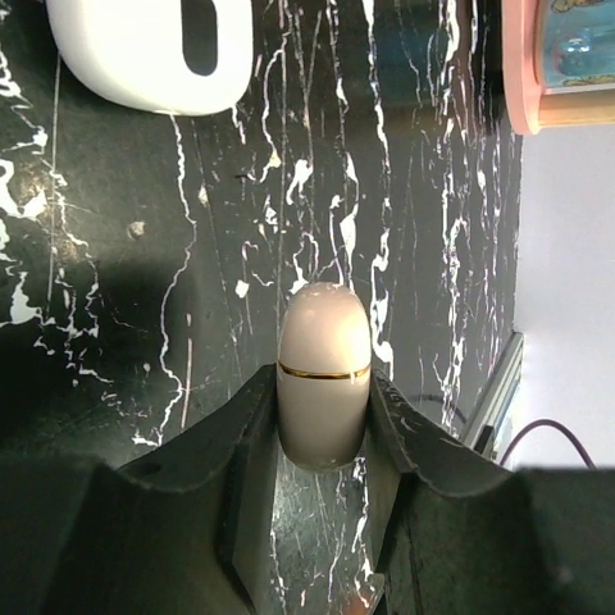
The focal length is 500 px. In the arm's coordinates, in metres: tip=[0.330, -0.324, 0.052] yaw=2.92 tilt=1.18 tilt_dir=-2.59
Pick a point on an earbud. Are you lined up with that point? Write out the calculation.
Earbud: at (326, 349)
Spot straight below the gripper: (215, 357)
Error right in the picture ≈ -0.028 m, ignoring height (the point only appears right of the landing spot because of the viewpoint)
Error up in the picture ≈ 0.017 m
Picture right, in the arm's axes = (cos(yaw), sin(yaw)) = (cos(2.92), sin(2.92)) = (-0.976, 0.220)
Picture up, in the arm's axes = (-sin(yaw), cos(yaw)) = (-0.220, -0.976)
Move = error right × picture right + error up × picture up = -0.028 × (-0.976, 0.220) + 0.017 × (-0.220, -0.976) = (0.024, -0.023) m
New position = tip + move = (0.330, -0.324) + (0.024, -0.023) = (0.354, -0.347) m
Length of the move = √(0.024² + (-0.023)²) = 0.033 m
Lined up (within 0.02 m)? 0.033 ≥ 0.02, so no
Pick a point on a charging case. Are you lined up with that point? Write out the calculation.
Charging case: at (160, 57)
Spot straight below the gripper: (215, 357)
Error right in the picture ≈ -0.041 m
Error up in the picture ≈ 0.080 m
Picture right, in the arm's axes = (cos(yaw), sin(yaw)) = (cos(2.92), sin(2.92)) = (-0.976, 0.220)
Picture up, in the arm's axes = (-sin(yaw), cos(yaw)) = (-0.220, -0.976)
Move = error right × picture right + error up × picture up = -0.041 × (-0.976, 0.220) + 0.080 × (-0.220, -0.976) = (0.022, -0.087) m
New position = tip + move = (0.330, -0.324) + (0.022, -0.087) = (0.352, -0.411) m
Length of the move = √(0.022² + (-0.087)²) = 0.090 m
Lined up (within 0.02 m)? 0.090 ≥ 0.02, so no
